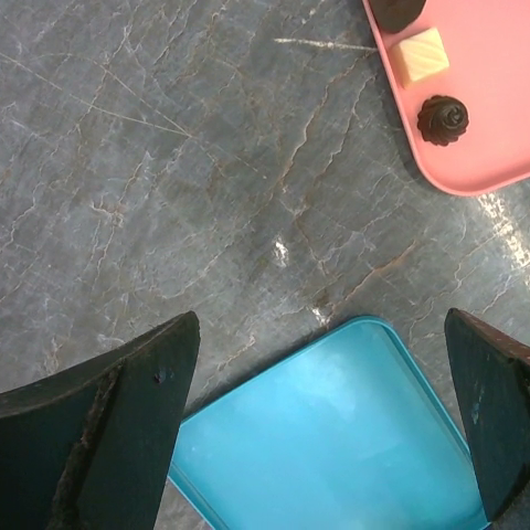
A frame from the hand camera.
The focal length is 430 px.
- If this photo were flipped upside down, would the blue lid at (x=338, y=438) appear below the cream cube at (x=420, y=57)?
- no
- To slide the cream cube at (x=420, y=57) toward the centre of the photo, which side of it should I push, left or right?
- right
- Is the cream cube at (x=420, y=57) closer to the image's left edge than to its right edge?
- no
